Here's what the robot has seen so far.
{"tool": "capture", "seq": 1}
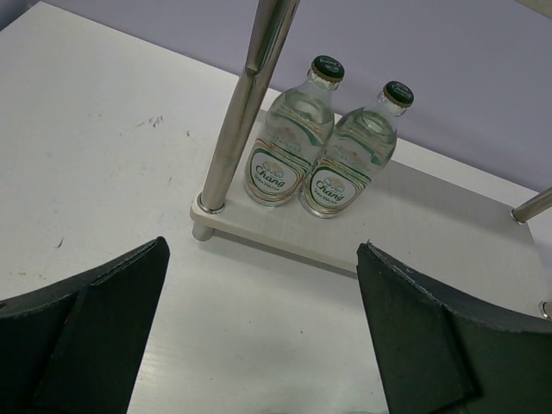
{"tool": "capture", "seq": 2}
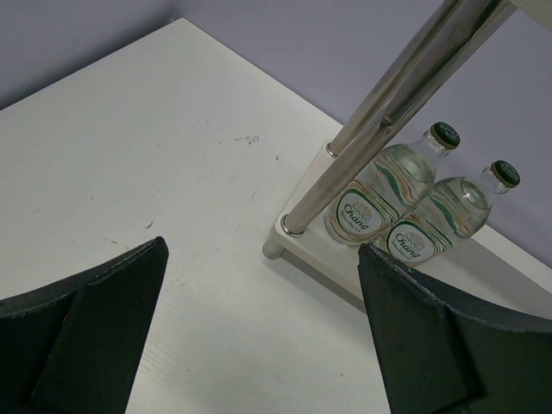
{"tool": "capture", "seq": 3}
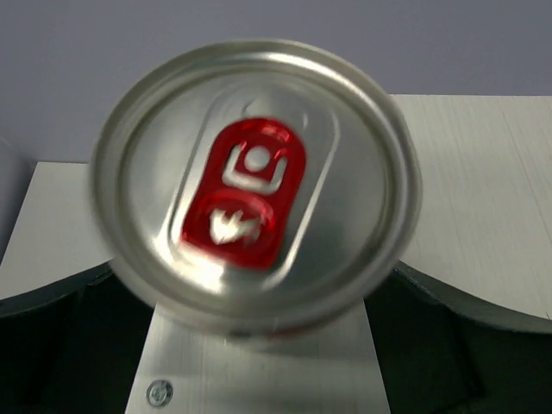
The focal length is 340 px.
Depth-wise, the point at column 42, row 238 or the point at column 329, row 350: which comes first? the point at column 329, row 350
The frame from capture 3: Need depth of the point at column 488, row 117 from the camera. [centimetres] around 22.6 centimeters
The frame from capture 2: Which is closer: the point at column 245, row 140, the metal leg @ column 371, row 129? the metal leg @ column 371, row 129
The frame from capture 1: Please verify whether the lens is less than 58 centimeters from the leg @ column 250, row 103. yes
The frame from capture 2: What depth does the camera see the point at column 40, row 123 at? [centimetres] around 39.7 centimeters
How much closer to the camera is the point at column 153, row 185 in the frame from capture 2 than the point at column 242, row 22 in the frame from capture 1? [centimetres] 10.8 centimeters
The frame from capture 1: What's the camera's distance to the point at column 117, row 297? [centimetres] around 10.2 centimeters
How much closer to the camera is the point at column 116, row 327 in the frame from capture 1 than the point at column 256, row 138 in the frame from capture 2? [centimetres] 42.3 centimeters
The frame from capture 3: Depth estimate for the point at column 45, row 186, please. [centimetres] around 56.7 centimeters
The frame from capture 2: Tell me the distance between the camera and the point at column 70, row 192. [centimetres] around 36.7 centimeters
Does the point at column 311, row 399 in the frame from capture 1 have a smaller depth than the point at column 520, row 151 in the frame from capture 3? no
